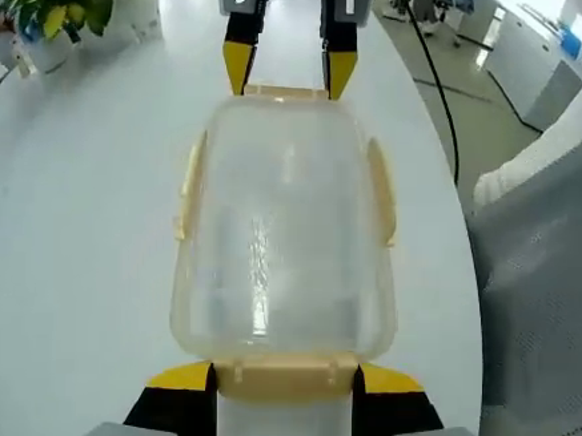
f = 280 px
From the viewpoint of this shot, is the white table near (64, 198) under 500 mm away? Return a boolean. -> true
From the camera, how far is the spot at (414, 192) (millimetres)? Number only. -> 263
What depth does the camera see the spot at (60, 214) at (millimetres)? Number only. -> 241
Given 100 mm, is the spot at (75, 209) nearer the camera than that? Return a boolean. -> false
Give me the depth of the spot at (244, 160). In millimetres, please. Number only. -> 212
